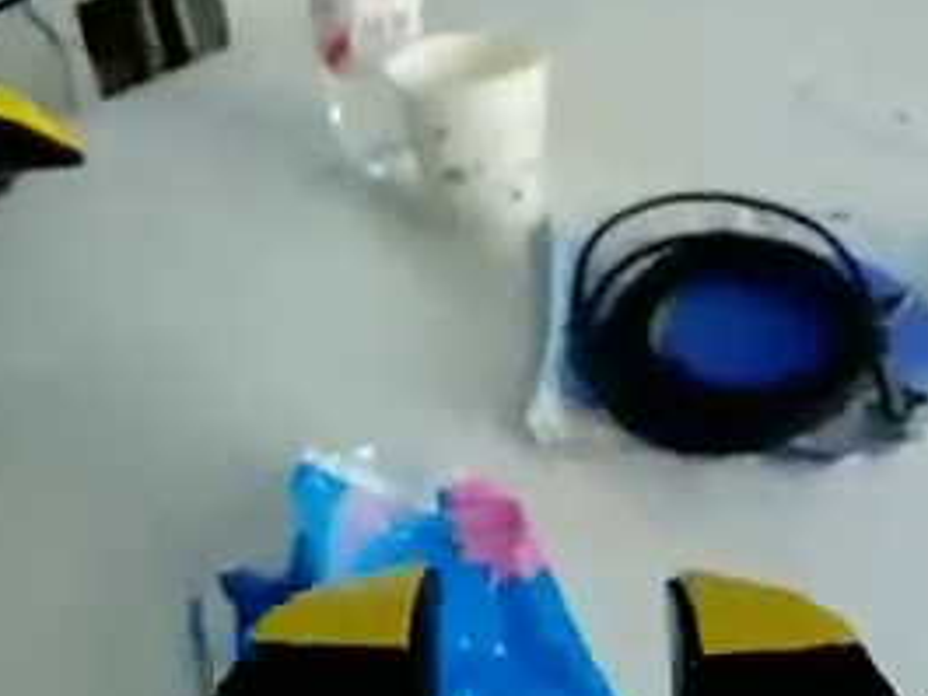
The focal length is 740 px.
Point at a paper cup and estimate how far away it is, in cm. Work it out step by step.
Location: (471, 92)
Endpoints: (409, 131), (542, 134)
Size in pixels = √((542 − 409)² + (134 − 131)²) = 133 px
Actual size ≈ 5.7 cm
Distance from the camera = focal length × actual size / size in pixels = 740 × 5.7 / 133 = 31.7 cm
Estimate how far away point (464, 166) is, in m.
0.313
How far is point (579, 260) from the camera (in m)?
0.273
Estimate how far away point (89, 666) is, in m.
0.172
